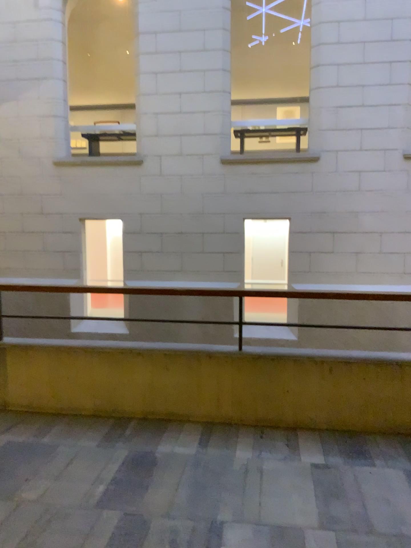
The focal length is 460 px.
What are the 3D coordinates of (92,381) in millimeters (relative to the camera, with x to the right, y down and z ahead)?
(-822, 825, 3334)

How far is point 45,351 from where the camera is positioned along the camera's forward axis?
3379 millimetres

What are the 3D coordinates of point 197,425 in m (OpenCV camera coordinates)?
(-0.05, 1.08, 3.13)

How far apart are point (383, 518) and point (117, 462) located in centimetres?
143

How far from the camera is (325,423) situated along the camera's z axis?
3.11 meters

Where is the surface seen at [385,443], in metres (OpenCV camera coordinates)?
(1.14, 1.11, 2.88)

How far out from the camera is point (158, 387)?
10.7 ft

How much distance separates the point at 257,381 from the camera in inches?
125

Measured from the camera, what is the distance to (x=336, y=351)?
3092 mm

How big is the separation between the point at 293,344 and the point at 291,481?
950 millimetres

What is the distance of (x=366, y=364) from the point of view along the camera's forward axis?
3059 millimetres

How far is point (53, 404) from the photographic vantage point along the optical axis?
11.1ft

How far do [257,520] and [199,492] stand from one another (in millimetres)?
349

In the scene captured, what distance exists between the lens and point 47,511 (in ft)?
7.20

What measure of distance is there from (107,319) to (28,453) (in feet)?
3.43

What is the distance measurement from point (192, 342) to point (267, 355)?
1.74 ft

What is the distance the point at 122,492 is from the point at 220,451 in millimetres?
677

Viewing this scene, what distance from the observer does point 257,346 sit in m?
3.17
